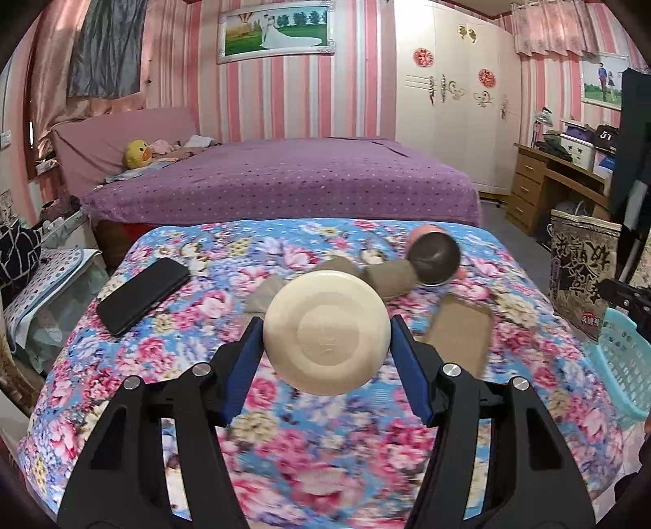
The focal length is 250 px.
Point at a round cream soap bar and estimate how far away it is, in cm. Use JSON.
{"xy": [326, 332], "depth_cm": 10.3}
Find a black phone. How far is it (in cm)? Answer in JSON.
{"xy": [145, 295], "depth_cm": 27.3}
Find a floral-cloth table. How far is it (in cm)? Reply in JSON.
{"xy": [122, 366], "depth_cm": 18.9}
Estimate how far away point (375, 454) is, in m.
0.145
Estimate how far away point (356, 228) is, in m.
0.426
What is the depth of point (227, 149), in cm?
176.8
